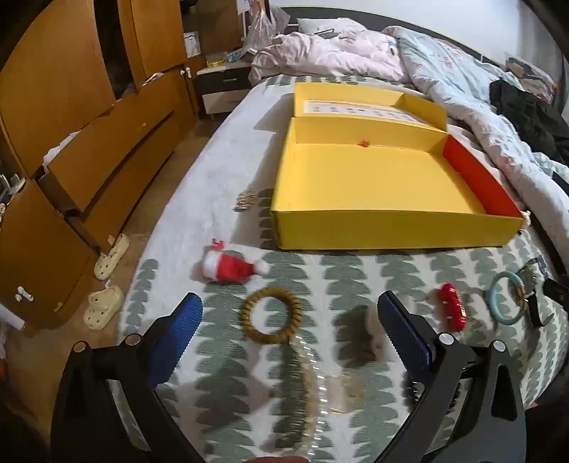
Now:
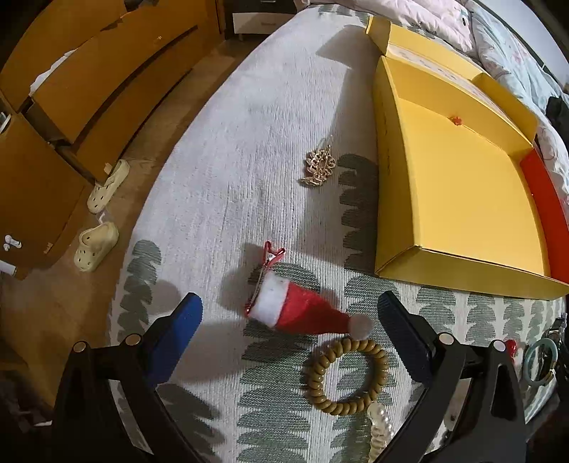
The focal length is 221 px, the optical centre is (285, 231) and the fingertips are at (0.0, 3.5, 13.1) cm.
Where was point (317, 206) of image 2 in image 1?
[244, 220]
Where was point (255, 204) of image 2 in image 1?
[210, 225]
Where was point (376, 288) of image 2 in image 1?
[282, 257]
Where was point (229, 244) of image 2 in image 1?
[196, 248]
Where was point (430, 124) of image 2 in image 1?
[333, 154]
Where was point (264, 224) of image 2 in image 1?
[214, 234]
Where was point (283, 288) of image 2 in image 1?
[217, 254]
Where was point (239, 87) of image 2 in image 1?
[203, 162]
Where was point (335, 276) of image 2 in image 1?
[254, 253]
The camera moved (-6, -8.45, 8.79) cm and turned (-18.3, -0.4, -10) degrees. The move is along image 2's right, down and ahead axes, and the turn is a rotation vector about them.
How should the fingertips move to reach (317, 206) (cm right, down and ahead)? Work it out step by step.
Same point in image 1: (244, 220)
Lens distortion: small
With the camera's turn undone = (244, 220) rotated by (18.3, 0.4, 10) degrees = (252, 138)
Parallax in y = 138 − 206 = -68 px
Pixels from centre = 138 − 231 = -93 px
Depth = (focal length × move down − pixels from centre × move ahead) / parallax = (221 × (-8.45) − (-93) × 8.79) / (-68) = (-1867.45 − (-817.47)) / (-68) = -1049.98 / (-68) = 15.4 cm
Right of the camera = (x − centre x) × depth / focal length = (317 − 285) × 15.4 / 221 = 2.2 cm
Down from the camera = (y − centre y) × depth / focal length = (206 − 231) × 15.4 / 221 = -1.7 cm
From the fingertips = (right, down, depth) − fingertips = (2.2, -1.7, 15.4) − (0.0, 3.5, 13.1) = (2.2, -5.2, 2.3) cm
Would closing now pinch that exact spot? no
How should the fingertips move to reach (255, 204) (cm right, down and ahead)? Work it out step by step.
Same point in image 1: (210, 225)
Lens distortion: small
With the camera's turn undone = (210, 225) rotated by (18.3, 0.4, 10) degrees = (215, 137)
Parallax in y = 137 − 204 = -67 px
Pixels from centre = 137 − 231 = -94 px
Depth = (focal length × move down − pixels from centre × move ahead) / parallax = (221 × (-8.45) − (-94) × 8.79) / (-67) = (-1867.45 − (-826.26)) / (-67) = -1041.19 / (-67) = 15.5 cm
Right of the camera = (x − centre x) × depth / focal length = (255 − 285) × 15.5 / 221 = -2.1 cm
Down from the camera = (y − centre y) × depth / focal length = (204 − 231) × 15.5 / 221 = -1.9 cm
From the fingertips = (right, down, depth) − fingertips = (-2.1, -1.9, 15.5) − (0.0, 3.5, 13.1) = (-2.1, -5.4, 2.4) cm
Would closing now pinch that exact spot? no
